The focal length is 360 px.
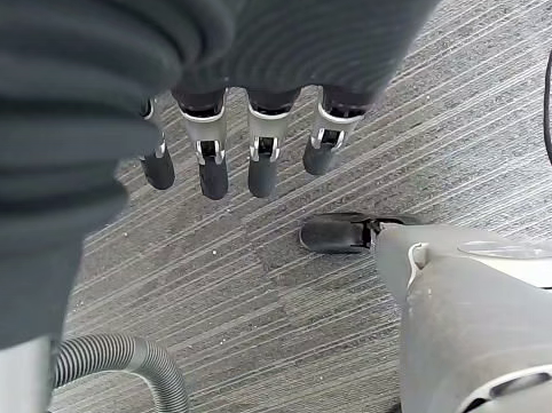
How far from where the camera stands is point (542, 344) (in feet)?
0.434

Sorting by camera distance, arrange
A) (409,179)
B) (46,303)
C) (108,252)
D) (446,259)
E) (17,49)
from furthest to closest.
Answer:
(108,252) → (409,179) → (446,259) → (46,303) → (17,49)

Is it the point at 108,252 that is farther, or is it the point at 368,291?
the point at 108,252

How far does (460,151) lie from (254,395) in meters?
0.537

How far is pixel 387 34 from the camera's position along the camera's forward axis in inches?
3.41

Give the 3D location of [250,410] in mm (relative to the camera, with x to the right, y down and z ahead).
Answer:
(-48, 386, 654)

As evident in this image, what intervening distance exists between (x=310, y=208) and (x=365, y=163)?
111mm

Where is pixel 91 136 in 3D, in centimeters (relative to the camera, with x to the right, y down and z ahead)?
(-2.9, -1.1, 5.5)

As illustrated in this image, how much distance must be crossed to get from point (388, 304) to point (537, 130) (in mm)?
326

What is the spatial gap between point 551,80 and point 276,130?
56.2 centimetres

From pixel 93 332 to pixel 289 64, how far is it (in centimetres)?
76.8

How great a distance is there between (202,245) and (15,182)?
616mm

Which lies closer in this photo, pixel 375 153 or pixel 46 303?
pixel 46 303

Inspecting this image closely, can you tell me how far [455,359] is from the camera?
145mm

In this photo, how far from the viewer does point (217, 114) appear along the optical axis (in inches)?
5.86

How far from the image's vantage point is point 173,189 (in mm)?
654

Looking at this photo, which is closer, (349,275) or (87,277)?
(349,275)

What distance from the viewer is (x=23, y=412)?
7.0 cm

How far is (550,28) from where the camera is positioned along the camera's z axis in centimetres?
56.8

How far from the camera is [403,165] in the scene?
0.597 meters

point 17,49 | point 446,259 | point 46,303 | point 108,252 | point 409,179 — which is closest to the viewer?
point 17,49

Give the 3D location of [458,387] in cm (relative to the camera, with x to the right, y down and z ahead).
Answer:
(6.3, 6.3, 13.0)

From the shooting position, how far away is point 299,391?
63.8 cm
